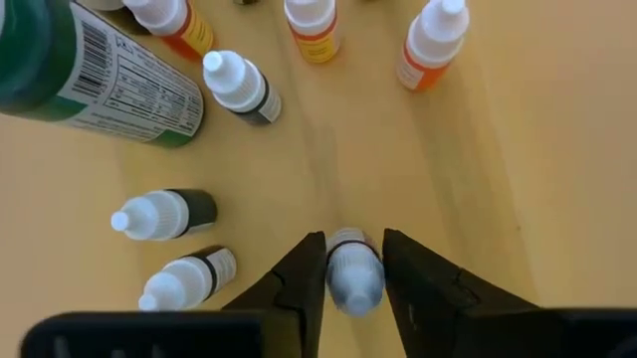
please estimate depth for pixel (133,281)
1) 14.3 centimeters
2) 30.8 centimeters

1) 14.3 centimeters

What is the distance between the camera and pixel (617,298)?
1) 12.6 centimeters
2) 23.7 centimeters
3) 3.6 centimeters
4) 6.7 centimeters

1) 12.6 centimeters

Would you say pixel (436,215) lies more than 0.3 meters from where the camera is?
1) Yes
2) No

2) No

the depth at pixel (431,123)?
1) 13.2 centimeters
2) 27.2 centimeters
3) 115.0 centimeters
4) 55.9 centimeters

1) 13.2 centimeters

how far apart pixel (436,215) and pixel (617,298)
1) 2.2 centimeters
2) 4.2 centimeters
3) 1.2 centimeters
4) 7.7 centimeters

4) 7.7 centimeters

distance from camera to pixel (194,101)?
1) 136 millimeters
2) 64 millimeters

1) 136 millimeters

